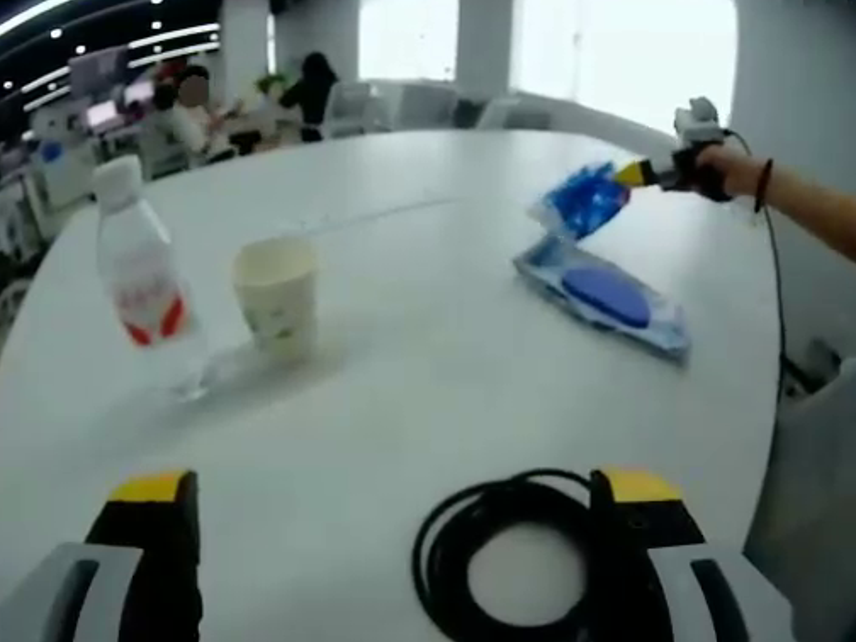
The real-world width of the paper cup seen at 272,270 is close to 53 mm.
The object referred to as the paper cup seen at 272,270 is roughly 94 mm long.
